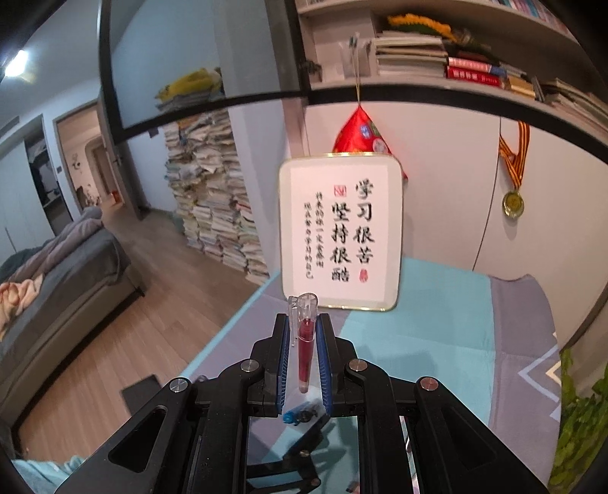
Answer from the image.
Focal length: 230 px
Input: Find the depth of the spot at column 326, row 174. Use m. No need to be exact. Digits only.
Output: 0.34
Input: If I drew a straight line from the spot at column 419, row 225 to the spot at column 130, row 351, how long would it be in m? No need to be exact. Digits only.
Output: 1.40
Input: How far into the scene is the spot at column 185, row 258, counting from the camera in m? No need to be exact. Digits only.
Output: 1.56
Input: Depth reading at the spot at column 130, row 351 in m? No need to be exact. Digits only.
Output: 0.92
